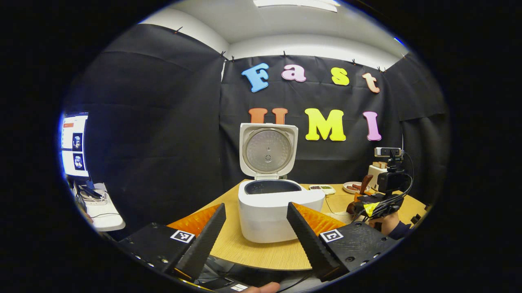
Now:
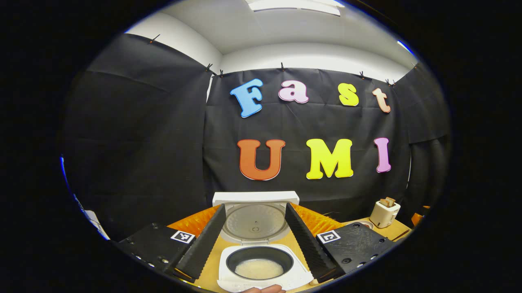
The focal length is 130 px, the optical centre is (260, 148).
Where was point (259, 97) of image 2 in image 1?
[266, 77]
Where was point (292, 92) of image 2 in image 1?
[292, 74]
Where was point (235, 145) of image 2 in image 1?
[246, 112]
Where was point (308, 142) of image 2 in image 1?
[306, 111]
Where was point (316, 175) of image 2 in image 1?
[314, 136]
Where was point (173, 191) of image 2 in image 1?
[193, 150]
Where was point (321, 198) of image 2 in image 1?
[319, 158]
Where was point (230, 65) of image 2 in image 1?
[238, 52]
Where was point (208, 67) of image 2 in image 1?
[221, 54]
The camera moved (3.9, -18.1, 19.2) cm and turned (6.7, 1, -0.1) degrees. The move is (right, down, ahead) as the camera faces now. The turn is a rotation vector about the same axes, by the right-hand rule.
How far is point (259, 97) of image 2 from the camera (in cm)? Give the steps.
Match in image 1: (266, 77)
Lens distortion: too large to triangulate
Estimated depth ~ 89.6 cm
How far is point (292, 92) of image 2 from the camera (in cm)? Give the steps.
Match in image 1: (292, 74)
Lens distortion: too large to triangulate
Estimated depth ~ 86.6 cm
